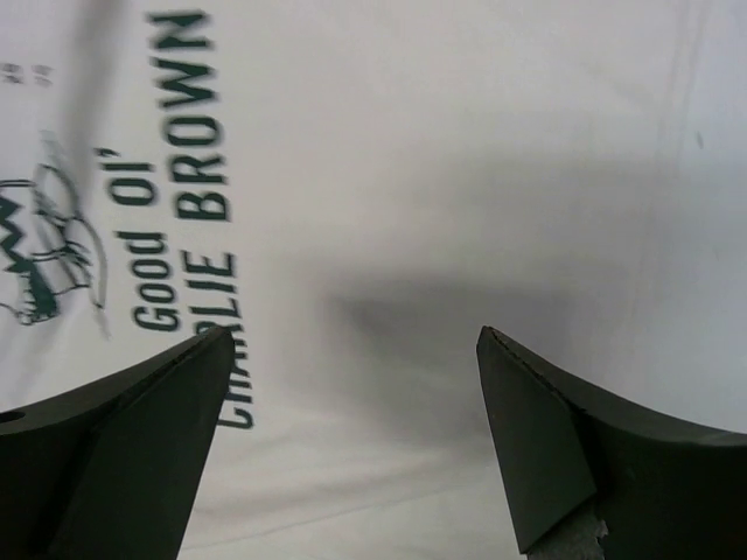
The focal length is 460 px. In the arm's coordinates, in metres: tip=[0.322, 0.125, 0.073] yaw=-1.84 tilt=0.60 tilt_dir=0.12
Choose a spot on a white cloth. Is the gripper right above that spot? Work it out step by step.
White cloth: pixel (434, 172)
Spot straight below the gripper: (396, 278)
Error right in the image: about 0.015 m
Error up in the image: about 0.048 m
Image right, in the arm's axes = (cos(yaw), sin(yaw)) = (cos(-1.84), sin(-1.84)) = (-0.266, -0.964)
Image up, in the arm's axes = (-sin(yaw), cos(yaw)) = (0.964, -0.266)
Move = error right * image right + error up * image up = 0.015 * (-0.266, -0.964) + 0.048 * (0.964, -0.266) = (0.042, -0.027) m
Target = tip + move = (0.322, 0.125) + (0.042, -0.027) = (0.364, 0.098) m
Length of the move = sqrt(0.042^2 + (-0.027)^2) = 0.050 m
Lined up (within 0.02 m)? 0.050 >= 0.02, so no
